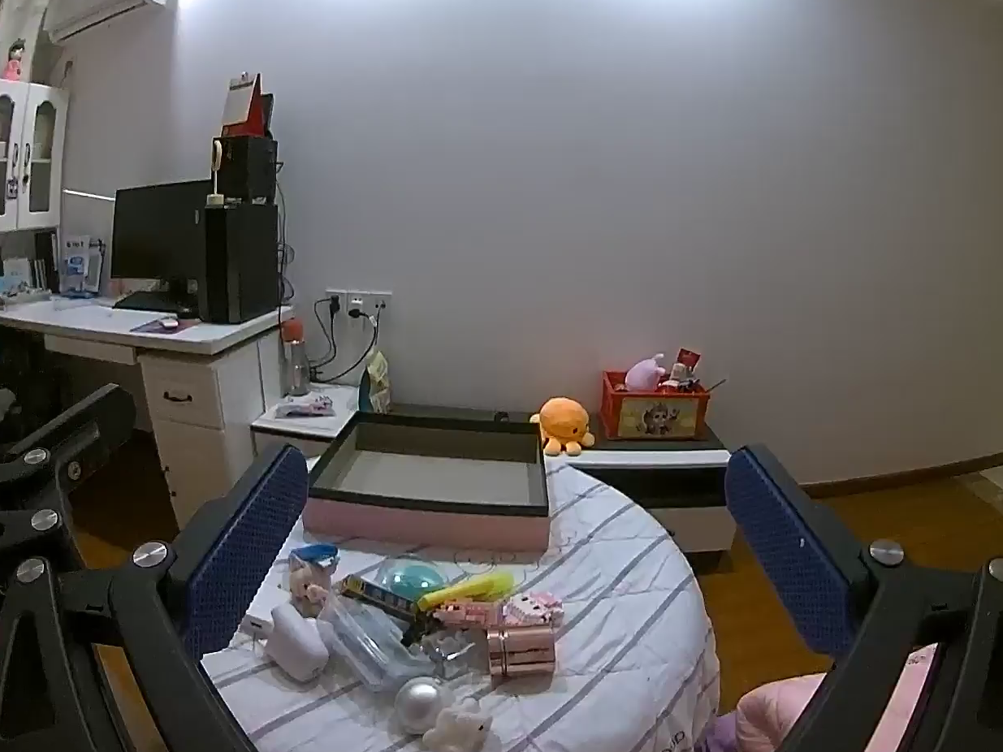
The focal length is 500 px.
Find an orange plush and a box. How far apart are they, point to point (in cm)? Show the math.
Orange plush: pixel (561, 417), depth ≈ 141.5 cm
Box: pixel (629, 414), depth ≈ 149.3 cm
Difference across the image ≈ 21.8 cm
Depth difference = 149.3 - 141.5 = 7.8 cm
Distance = √(difference across the image² + depth difference²) = √(21.8² + 7.8²) = 23.2 cm
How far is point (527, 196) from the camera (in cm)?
160.9
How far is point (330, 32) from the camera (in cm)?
153.4
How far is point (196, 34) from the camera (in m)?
1.544
